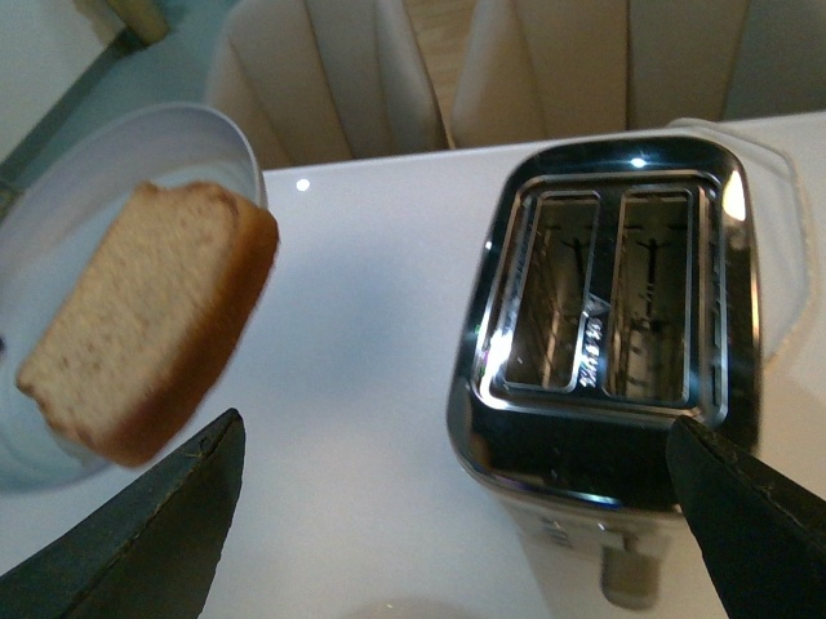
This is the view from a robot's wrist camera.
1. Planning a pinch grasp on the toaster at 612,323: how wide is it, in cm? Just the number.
15.1
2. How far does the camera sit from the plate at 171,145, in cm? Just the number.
28.9
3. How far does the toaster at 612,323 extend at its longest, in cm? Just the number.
28.4
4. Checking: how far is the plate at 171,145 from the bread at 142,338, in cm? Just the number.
15.9
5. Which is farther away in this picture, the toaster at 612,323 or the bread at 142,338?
toaster
